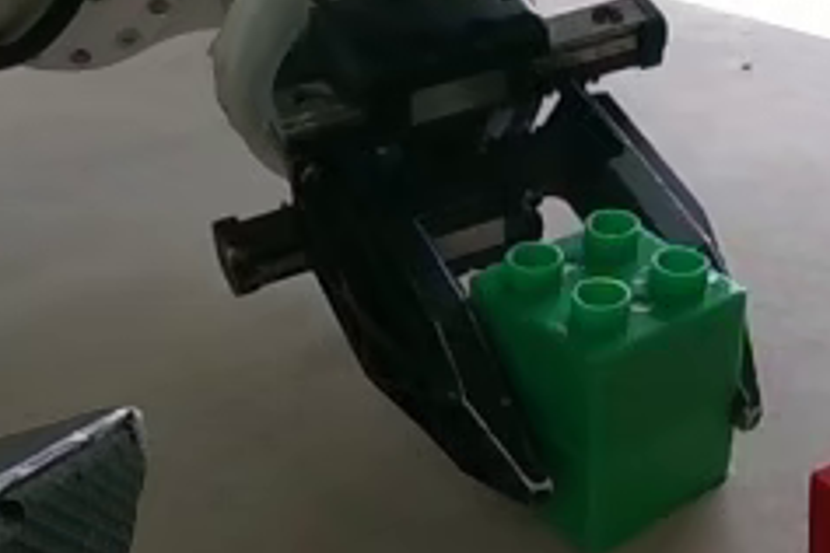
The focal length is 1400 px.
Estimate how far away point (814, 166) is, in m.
0.320
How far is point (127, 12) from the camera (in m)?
0.311
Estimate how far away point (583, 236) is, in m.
0.231
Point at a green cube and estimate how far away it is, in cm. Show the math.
Location: (618, 330)
Edge pixels: (585, 228), (682, 505)
Apparent size = √((682 − 585)² + (505 − 228)²) = 293 px
True size ≈ 4.7 cm
Depth = focal length × true size / apparent size = 1400 × 4.7 / 293 = 22.5 cm
